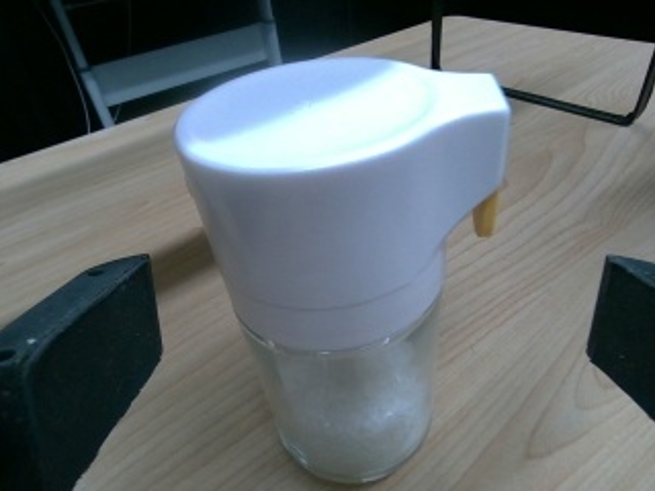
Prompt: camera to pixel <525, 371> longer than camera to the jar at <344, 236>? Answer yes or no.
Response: Yes

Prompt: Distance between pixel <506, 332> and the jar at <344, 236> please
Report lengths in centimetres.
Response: 14.7 centimetres

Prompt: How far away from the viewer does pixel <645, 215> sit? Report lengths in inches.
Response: 10.0 inches

